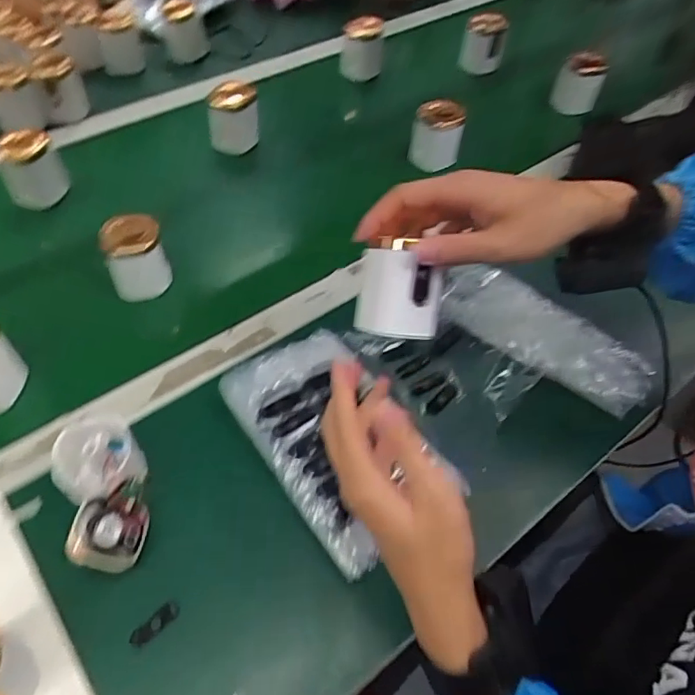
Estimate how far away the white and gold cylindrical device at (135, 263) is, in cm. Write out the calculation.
Edges: (123, 214), (147, 300)
True span ≈ 9.6 cm
Apparent span = √((147 - 123)² + (300 - 214)²) = 89 px
Focal length ≈ 560 px
Distance = focal length × true span / apparent span = 560 × 9.6 / 89 = 60.4 cm
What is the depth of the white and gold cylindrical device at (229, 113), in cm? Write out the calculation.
Edges: (234, 80), (233, 156)
True span ≈ 10.4 cm
Apparent span = √((234 - 233)² + (156 - 80)²) = 76 px
Distance = focal length × true span / apparent span = 560 × 10.4 / 76 = 76.6 cm
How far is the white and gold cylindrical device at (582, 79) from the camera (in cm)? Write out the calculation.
Edges: (591, 51), (565, 116)
True span ≈ 10.6 cm
Apparent span = √((591 - 565)² + (116 - 51)²) = 70 px
Distance = focal length × true span / apparent span = 560 × 10.6 / 70 = 84.8 cm
